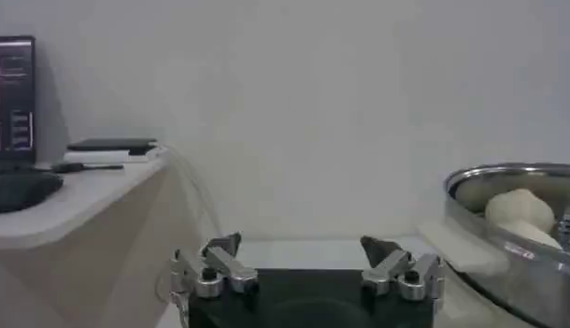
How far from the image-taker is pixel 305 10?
0.59 m

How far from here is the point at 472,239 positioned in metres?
0.30

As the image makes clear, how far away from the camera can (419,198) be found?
665 mm

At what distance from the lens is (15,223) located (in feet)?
1.18

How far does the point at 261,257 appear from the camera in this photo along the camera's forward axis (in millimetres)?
645

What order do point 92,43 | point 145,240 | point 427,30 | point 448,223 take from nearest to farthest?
point 448,223
point 427,30
point 92,43
point 145,240

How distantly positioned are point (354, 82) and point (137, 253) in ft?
2.11

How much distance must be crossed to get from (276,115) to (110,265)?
562 mm

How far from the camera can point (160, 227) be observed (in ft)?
2.39

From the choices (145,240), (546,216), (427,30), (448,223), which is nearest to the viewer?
(448,223)

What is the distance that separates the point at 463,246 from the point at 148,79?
0.63 metres

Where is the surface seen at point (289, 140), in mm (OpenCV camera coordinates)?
(9, -50, 653)

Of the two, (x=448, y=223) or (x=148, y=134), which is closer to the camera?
(x=448, y=223)

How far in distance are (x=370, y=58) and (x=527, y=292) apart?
1.534 ft

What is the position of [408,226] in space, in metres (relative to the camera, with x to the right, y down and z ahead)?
(0.276, 0.139, 0.682)

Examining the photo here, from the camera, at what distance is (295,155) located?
0.66m

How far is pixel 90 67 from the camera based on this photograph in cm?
64.3

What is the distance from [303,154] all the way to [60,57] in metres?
0.55

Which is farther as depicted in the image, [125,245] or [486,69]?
[125,245]

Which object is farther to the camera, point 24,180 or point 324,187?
point 324,187

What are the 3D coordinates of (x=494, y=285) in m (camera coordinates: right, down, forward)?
(0.194, 0.112, 0.282)

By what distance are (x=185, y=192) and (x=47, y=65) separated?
15.35 inches

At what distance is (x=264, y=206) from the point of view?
694 millimetres
